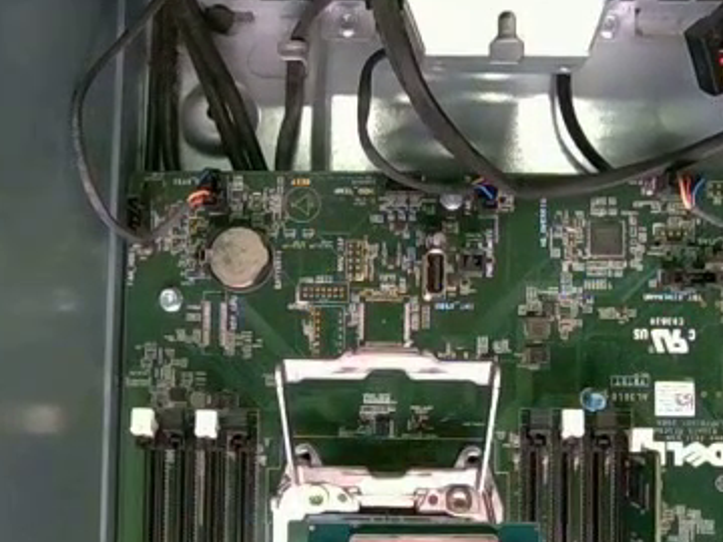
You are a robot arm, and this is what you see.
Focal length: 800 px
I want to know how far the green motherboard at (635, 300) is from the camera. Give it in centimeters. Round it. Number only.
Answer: 26
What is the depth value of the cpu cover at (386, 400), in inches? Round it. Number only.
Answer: 10
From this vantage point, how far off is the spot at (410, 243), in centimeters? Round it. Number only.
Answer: 27
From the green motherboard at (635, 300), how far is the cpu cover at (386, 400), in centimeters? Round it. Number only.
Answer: 9
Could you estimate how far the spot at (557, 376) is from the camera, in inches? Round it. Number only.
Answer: 10
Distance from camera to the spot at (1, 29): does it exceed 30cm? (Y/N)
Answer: N
